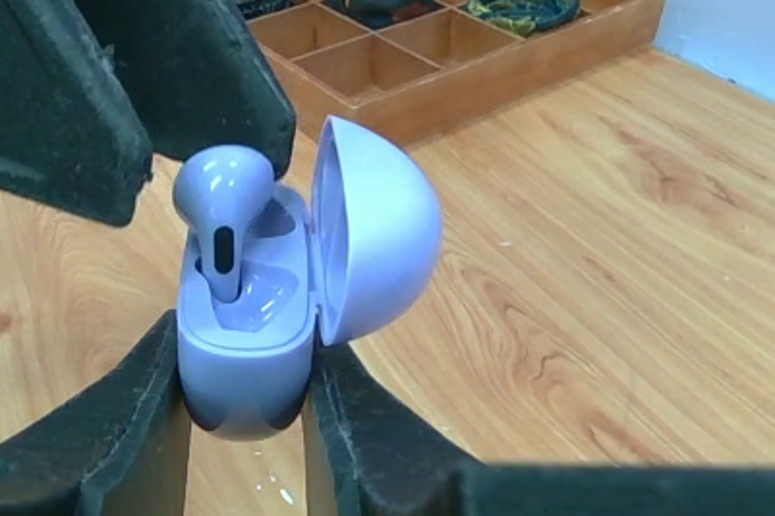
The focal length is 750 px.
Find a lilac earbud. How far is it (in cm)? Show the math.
Pixel: (225, 184)
Opposite edges: (175, 204), (249, 229)
Apparent size = sqrt((249 - 175)^2 + (229 - 204)^2) = 78 px
Actual size: about 1.2 cm
Distance = focal length * actual size / apparent size = 750 * 1.2 / 78 = 11.5 cm
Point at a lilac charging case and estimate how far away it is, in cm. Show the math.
Pixel: (337, 265)
Opposite edges: (183, 384), (412, 162)
Apparent size = sqrt((412 - 183)^2 + (384 - 162)^2) = 319 px
Actual size: about 4.7 cm
Distance = focal length * actual size / apparent size = 750 * 4.7 / 319 = 11.1 cm
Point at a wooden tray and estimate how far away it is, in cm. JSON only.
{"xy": [418, 78], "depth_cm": 57.5}
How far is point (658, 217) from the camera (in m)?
0.479
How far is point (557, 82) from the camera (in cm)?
62.2
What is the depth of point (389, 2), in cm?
60.9
